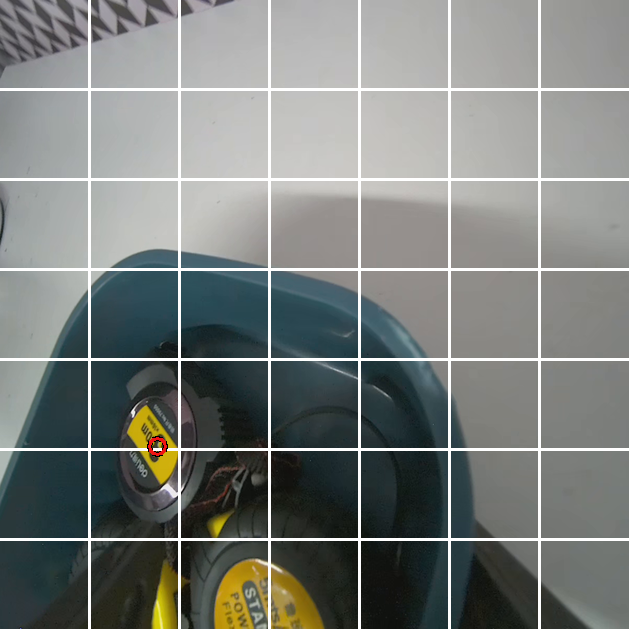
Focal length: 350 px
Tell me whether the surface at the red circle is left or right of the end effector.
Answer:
left
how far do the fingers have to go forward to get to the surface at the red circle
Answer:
roughly 4.1 centimetres
